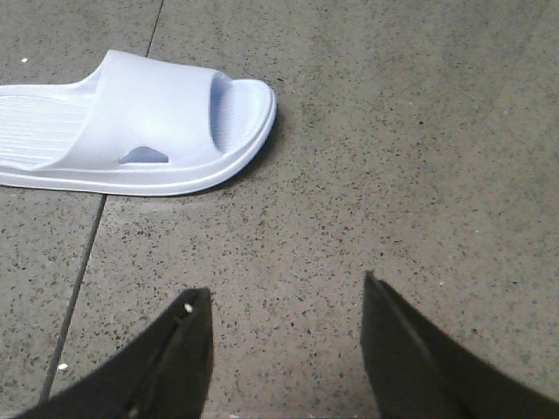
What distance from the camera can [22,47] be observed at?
1.353ft

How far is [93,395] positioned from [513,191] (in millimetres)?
312

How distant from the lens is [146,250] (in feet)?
0.911

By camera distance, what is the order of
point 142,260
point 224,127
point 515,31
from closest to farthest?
point 142,260 → point 224,127 → point 515,31

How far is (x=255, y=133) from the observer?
11.94 inches

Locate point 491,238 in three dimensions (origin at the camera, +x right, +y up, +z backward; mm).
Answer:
(140, -26, -284)

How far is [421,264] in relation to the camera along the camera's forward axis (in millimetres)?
272

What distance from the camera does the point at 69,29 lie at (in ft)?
1.416

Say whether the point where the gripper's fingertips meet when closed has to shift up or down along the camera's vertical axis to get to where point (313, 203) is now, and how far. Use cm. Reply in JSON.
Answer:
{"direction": "up", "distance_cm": 2.9}

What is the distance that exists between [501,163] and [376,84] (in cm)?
12.4

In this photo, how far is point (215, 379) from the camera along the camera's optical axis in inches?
9.02

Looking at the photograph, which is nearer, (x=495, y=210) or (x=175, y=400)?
(x=175, y=400)

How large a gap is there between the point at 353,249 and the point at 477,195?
102 mm

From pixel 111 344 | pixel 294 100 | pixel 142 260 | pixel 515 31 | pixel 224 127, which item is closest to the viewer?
pixel 111 344

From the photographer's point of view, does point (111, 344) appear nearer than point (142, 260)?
Yes

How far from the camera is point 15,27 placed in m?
0.434

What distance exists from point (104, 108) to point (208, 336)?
0.216 metres

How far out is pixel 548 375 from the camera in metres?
0.231

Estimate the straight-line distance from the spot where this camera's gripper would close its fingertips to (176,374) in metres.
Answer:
0.039

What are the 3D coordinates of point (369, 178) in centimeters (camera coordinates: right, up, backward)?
(6.8, 1.5, -31.5)

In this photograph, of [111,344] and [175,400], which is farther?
[111,344]

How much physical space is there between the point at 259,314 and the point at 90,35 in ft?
1.099

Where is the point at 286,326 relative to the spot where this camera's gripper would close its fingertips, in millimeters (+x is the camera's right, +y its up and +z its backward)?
(2, -41, -130)

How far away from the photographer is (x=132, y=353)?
0.081 metres

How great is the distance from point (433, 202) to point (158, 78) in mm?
210

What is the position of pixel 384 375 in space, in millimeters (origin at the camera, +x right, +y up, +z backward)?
(24, -39, -95)

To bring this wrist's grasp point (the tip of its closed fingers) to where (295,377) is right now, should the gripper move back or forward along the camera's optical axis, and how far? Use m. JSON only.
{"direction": "forward", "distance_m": 0.113}
